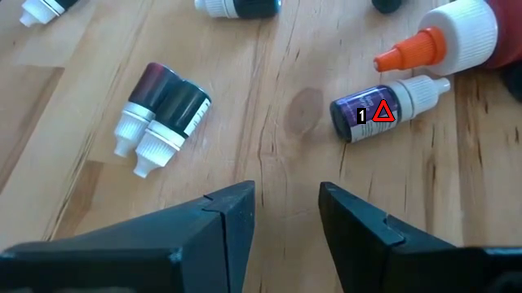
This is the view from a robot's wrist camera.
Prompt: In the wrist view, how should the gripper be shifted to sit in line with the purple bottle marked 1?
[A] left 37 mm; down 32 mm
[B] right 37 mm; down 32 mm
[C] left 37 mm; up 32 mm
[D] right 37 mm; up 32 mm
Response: D

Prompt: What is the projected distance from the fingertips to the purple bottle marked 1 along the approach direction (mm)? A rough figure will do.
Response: 10 mm

